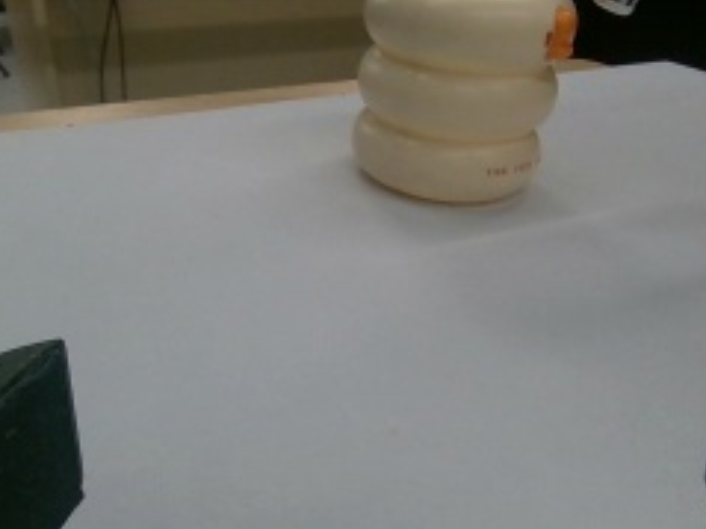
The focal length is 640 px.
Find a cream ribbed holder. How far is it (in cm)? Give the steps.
Position in the image: (456, 75)
Endpoints: (364, 100), (553, 100)
Size in pixels = 553 - 364 = 189 px
Real size ≈ 9.3 cm
Depth = focal length * real size / size in pixels = 640 * 9.3 / 189 = 31.5 cm
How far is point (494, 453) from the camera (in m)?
0.196
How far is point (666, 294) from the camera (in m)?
0.279
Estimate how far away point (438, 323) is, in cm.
25.0
